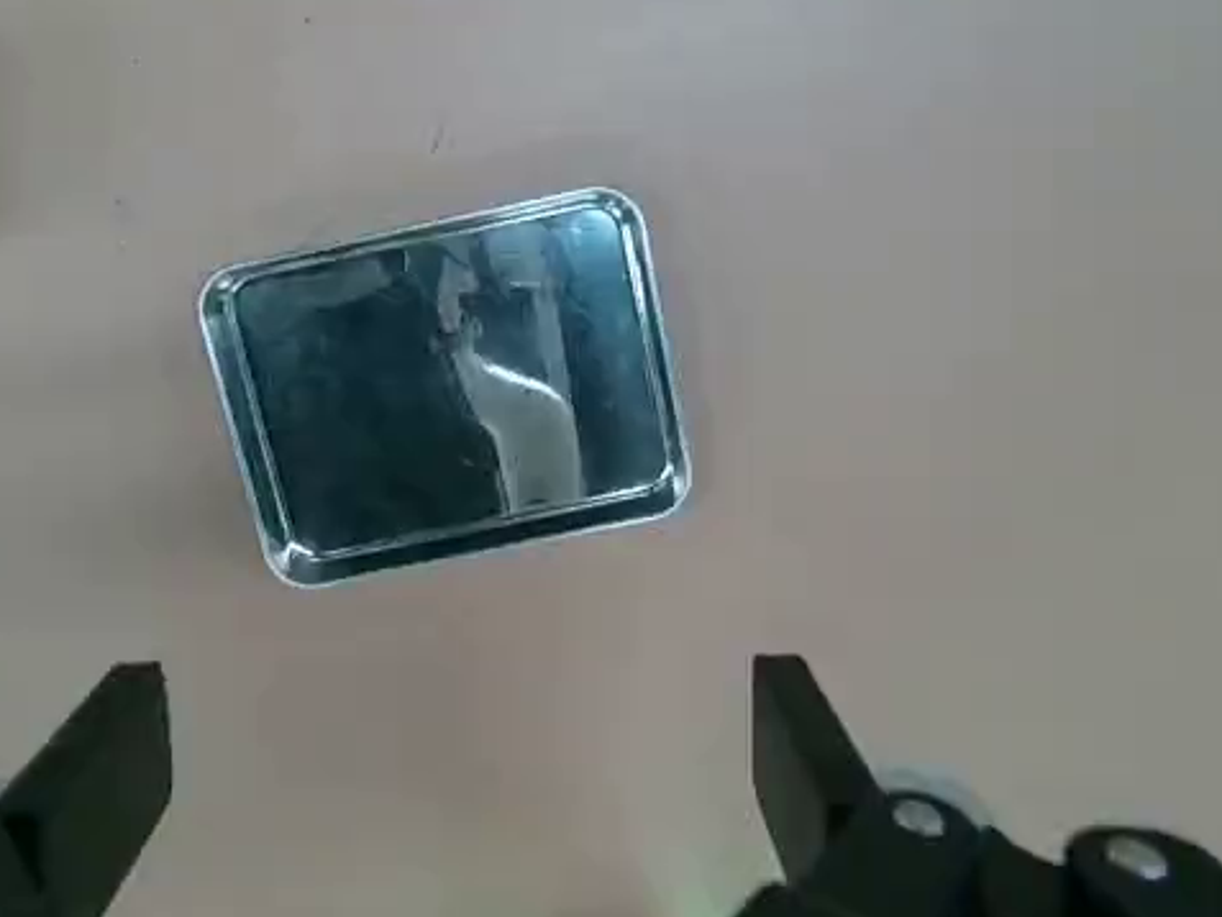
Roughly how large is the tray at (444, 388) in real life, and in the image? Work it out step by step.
Physical size: about 26.9 cm
Edges: (232, 432), (669, 344)
Size in pixels = sqrt((669 - 232)^2 + (432 - 344)^2) = 446 px
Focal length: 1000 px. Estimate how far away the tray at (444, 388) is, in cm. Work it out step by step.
Depth = focal length * physical size / size in pixels = 1000 * 26.9 / 446 = 60.3 cm
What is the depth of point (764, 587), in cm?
62.7
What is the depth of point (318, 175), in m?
0.586
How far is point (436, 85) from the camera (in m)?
0.577
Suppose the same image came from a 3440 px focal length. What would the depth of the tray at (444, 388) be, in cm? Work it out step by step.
Depth = focal length * physical size / size in pixels = 3440 * 26.9 / 446 = 207.5 cm
